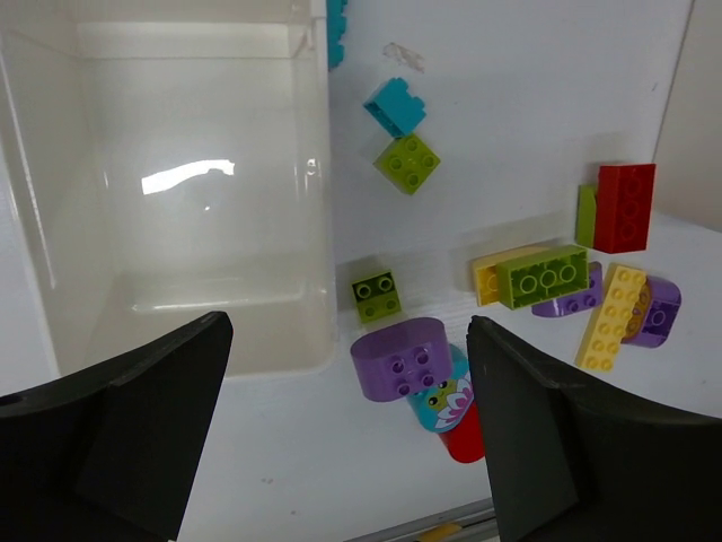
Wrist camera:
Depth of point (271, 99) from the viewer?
288 millimetres
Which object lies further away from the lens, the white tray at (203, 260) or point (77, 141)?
The white tray at (203, 260)
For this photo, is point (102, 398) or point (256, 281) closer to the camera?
Point (102, 398)
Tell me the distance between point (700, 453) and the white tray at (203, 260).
297 millimetres
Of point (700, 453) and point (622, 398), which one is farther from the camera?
Point (622, 398)
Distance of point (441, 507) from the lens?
405 millimetres
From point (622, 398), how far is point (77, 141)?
287 millimetres
